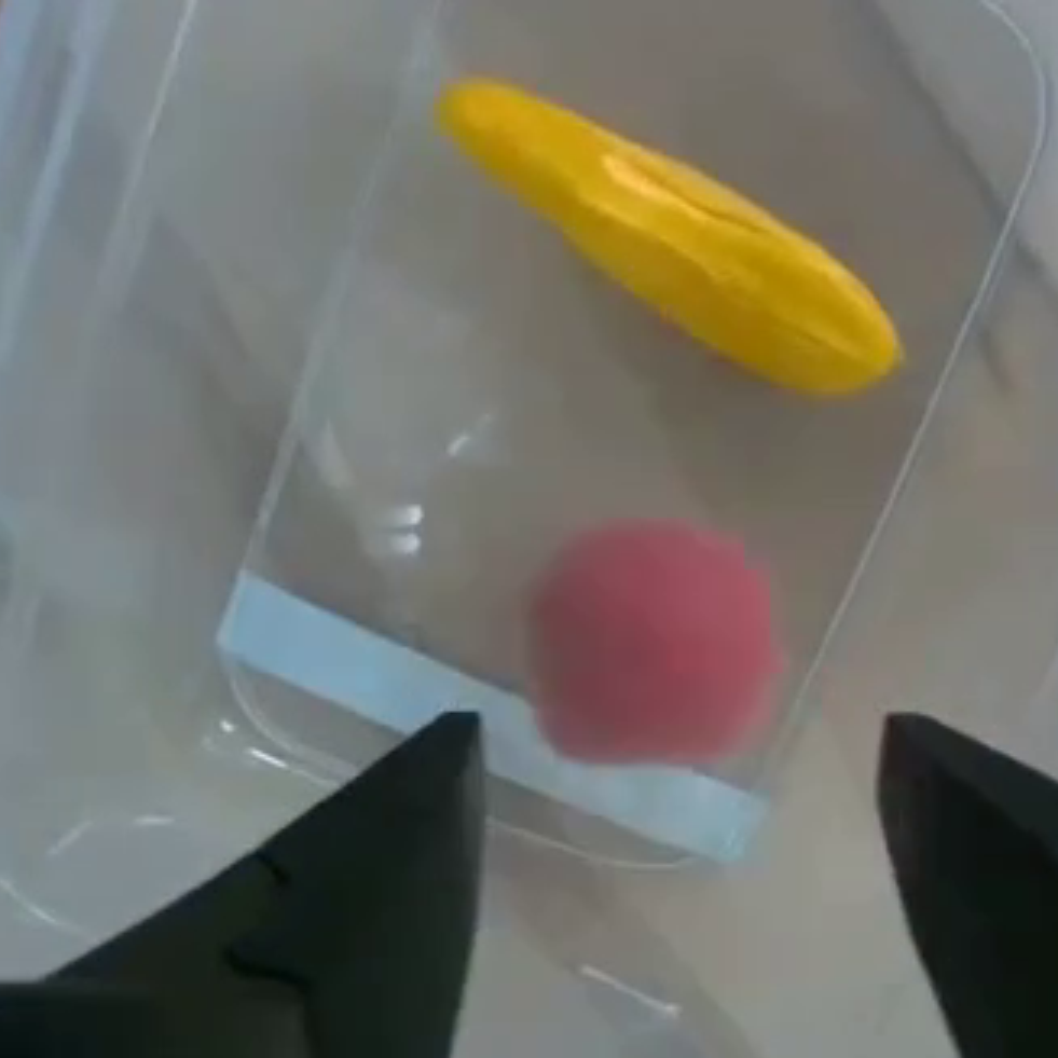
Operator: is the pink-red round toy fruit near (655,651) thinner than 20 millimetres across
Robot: no
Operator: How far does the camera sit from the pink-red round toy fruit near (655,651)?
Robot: ~15.1 centimetres
